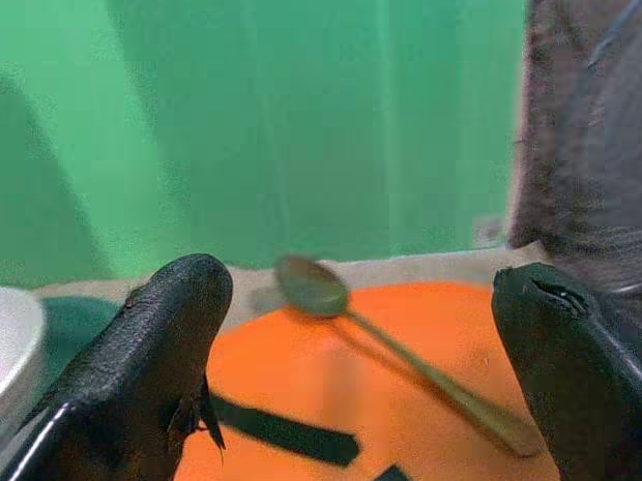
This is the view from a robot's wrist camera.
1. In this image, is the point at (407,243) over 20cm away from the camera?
yes
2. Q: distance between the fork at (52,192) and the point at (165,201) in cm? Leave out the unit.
fork not visible
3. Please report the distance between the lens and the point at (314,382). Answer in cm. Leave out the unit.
22.3
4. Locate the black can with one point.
black can not found
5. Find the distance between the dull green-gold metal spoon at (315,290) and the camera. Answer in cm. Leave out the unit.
26.4
